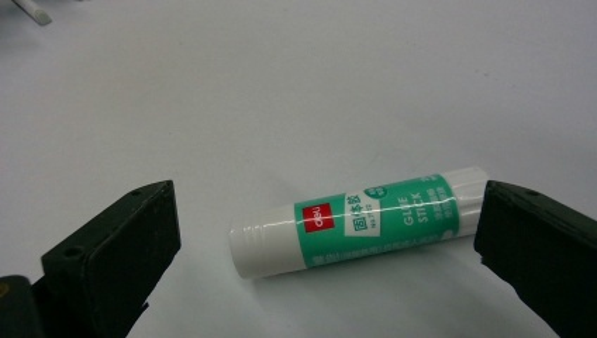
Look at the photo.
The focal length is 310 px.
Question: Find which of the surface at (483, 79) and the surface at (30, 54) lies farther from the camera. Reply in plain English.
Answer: The surface at (30, 54) is more distant.

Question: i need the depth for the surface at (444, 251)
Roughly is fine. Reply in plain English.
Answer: Its depth is about 12 centimeters.

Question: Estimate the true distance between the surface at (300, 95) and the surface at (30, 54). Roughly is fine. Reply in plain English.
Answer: About 27 centimeters apart.

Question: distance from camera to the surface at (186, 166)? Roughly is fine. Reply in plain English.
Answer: Roughly 17 centimeters from the viewpoint.

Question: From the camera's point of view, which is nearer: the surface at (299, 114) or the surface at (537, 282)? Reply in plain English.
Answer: It looks like the surface at (537, 282) is nearer.

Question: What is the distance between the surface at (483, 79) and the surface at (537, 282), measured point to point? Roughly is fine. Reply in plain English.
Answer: Estimated: 13 centimeters.

